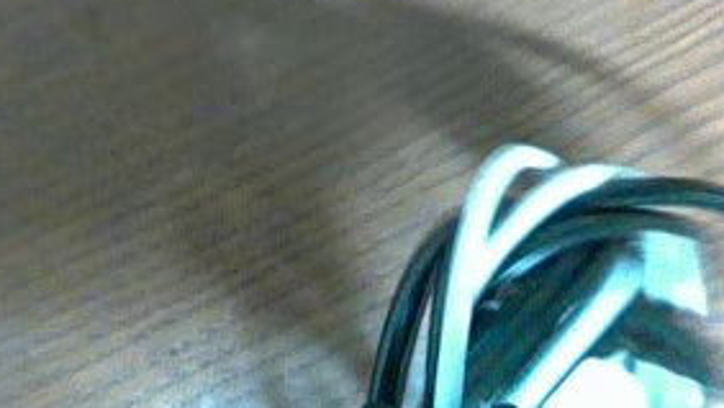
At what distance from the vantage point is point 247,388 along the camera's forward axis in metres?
0.17

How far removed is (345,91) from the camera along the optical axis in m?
0.17

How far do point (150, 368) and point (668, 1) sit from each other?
0.14 metres

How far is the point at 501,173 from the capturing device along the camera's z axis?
0.18 metres

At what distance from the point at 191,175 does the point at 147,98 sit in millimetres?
18

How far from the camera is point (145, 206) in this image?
0.561ft

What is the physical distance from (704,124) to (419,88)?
6.7cm

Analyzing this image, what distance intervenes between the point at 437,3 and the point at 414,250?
0.05 m

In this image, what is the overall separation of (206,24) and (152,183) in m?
0.03

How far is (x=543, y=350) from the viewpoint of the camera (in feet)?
0.55

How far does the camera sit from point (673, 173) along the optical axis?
0.600 ft

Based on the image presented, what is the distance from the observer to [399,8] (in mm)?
177

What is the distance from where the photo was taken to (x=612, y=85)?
181 mm

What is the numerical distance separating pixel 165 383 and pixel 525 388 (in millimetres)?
71

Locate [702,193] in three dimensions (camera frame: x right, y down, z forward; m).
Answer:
(0.078, -0.002, 0.184)

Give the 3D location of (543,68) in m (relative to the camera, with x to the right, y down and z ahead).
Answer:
(0.040, -0.030, 0.180)

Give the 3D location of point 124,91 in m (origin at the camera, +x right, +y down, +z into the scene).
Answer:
(-0.047, -0.023, 0.171)

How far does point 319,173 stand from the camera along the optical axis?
17.5 cm
